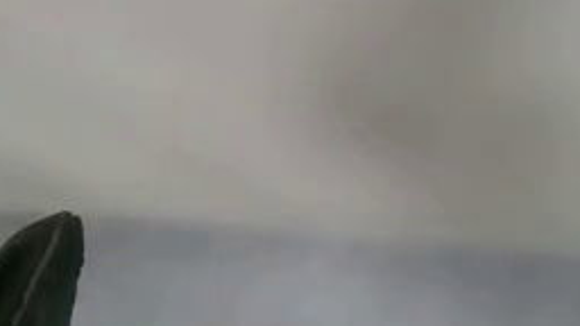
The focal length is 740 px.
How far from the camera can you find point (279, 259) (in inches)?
33.03

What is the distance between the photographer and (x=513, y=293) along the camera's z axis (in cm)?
70.9

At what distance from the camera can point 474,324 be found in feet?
2.35

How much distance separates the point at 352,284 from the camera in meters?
0.79

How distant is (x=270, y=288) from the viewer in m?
0.83

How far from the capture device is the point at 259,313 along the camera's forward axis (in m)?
0.83
